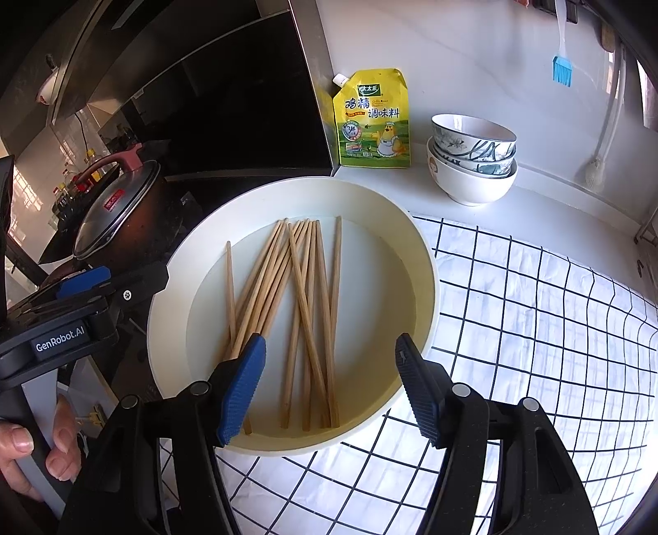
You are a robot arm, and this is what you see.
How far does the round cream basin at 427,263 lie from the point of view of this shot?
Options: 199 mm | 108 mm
199 mm
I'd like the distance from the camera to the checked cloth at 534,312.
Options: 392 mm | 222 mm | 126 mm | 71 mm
222 mm
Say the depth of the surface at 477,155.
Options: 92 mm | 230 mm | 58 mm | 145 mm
230 mm
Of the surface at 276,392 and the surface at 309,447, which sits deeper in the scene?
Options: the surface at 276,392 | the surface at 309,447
the surface at 276,392
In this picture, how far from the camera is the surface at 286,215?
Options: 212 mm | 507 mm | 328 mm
328 mm
